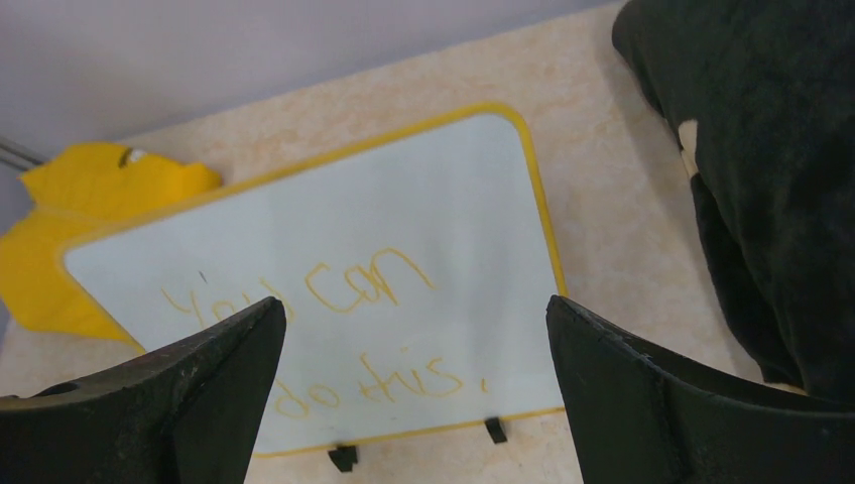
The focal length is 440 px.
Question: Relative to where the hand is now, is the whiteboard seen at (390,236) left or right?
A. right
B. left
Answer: B. left

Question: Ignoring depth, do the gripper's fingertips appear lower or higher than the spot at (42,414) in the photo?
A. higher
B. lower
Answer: A. higher

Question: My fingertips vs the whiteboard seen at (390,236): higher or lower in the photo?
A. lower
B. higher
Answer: A. lower

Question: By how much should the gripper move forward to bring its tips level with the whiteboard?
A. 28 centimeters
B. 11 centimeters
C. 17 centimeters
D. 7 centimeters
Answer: B. 11 centimeters

